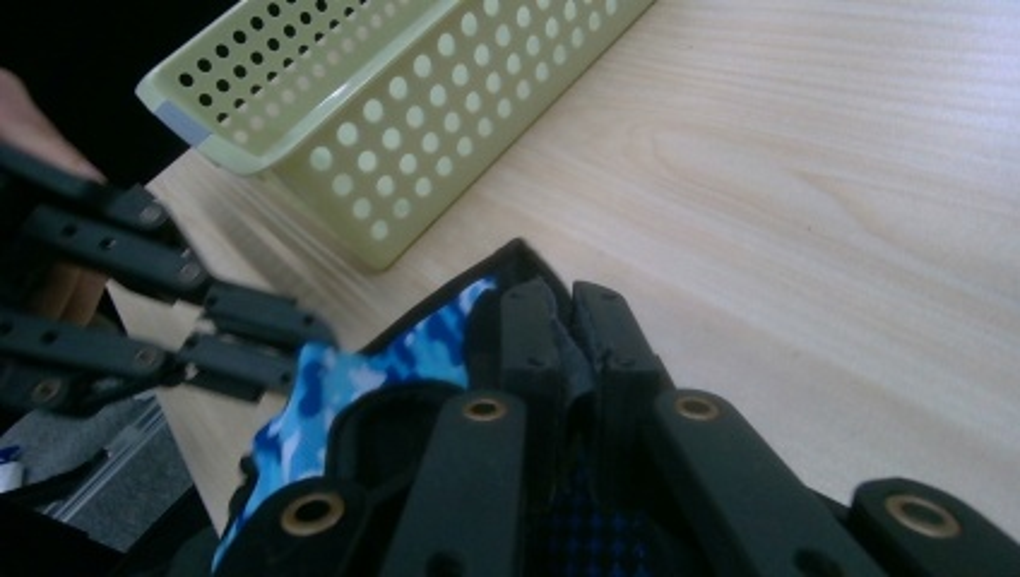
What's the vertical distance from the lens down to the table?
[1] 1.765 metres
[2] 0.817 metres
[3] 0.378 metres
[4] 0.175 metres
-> [4]
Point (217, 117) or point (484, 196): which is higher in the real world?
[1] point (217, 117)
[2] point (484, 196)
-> [1]
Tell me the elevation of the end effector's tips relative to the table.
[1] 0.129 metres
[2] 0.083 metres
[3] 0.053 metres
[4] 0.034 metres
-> [2]
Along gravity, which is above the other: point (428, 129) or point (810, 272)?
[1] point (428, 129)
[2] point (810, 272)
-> [1]
